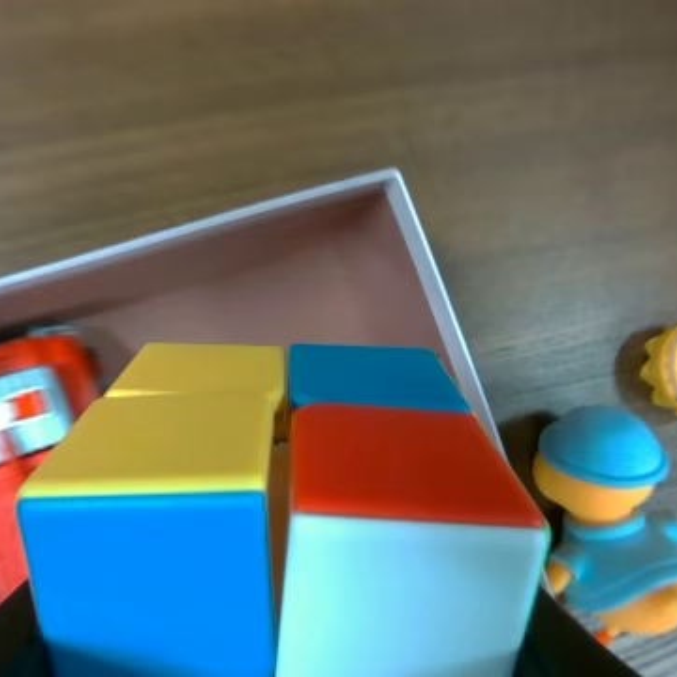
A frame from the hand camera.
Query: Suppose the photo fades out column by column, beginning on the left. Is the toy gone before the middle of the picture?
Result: no
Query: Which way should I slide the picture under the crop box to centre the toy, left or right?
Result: left
